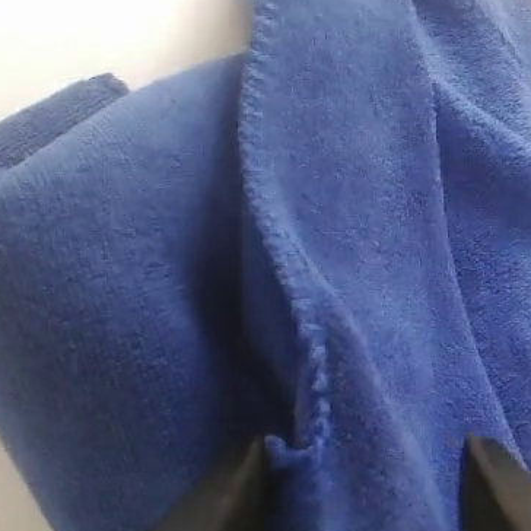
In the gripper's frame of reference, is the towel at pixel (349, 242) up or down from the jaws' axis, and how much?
up by 0.028 m
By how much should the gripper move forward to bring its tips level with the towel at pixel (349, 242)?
~0.052 m
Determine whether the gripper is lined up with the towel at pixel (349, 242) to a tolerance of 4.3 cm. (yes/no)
yes
